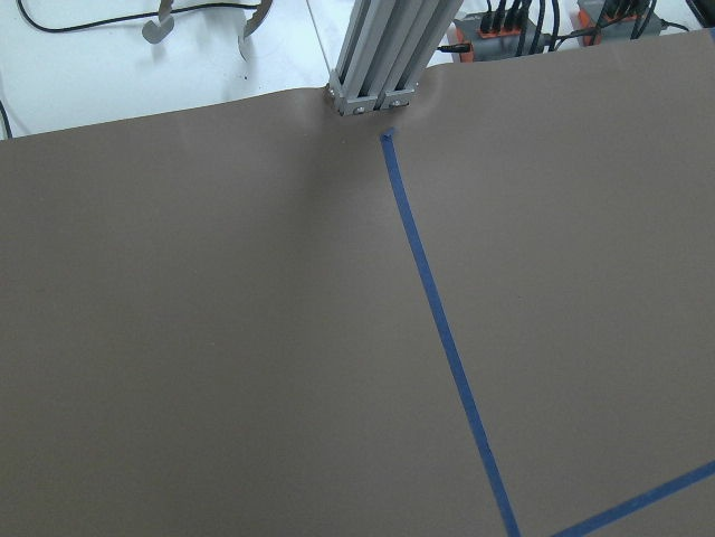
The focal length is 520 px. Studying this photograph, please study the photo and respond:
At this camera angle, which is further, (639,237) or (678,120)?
(678,120)

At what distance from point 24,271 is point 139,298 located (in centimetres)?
7.8

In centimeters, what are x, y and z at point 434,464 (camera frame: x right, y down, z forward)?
(5.7, 14.5, 39.0)

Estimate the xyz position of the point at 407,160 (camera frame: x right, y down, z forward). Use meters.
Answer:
(0.042, -0.094, 0.440)

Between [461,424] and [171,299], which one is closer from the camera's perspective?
[171,299]

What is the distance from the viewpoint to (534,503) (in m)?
0.400

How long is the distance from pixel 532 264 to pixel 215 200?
26.7 centimetres

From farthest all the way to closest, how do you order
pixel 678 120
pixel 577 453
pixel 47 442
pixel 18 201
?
pixel 678 120
pixel 577 453
pixel 18 201
pixel 47 442

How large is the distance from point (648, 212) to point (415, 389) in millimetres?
281

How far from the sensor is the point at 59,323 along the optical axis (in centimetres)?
35.7

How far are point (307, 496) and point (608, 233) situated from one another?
339mm

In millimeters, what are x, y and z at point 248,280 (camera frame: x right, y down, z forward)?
(-82, 7, 391)

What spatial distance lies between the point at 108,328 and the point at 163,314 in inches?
1.46

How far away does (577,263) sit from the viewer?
17.87 inches

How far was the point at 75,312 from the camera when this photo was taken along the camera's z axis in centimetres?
36.1

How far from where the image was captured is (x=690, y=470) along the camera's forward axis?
0.434 meters

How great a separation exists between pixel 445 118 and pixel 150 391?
324 mm

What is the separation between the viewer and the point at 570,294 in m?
0.446

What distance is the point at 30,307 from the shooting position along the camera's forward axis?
0.355 metres

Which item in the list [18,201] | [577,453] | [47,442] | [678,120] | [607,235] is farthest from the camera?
[678,120]

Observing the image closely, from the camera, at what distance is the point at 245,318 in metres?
0.384

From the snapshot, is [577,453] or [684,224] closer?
[577,453]

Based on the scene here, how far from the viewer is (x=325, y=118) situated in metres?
0.431
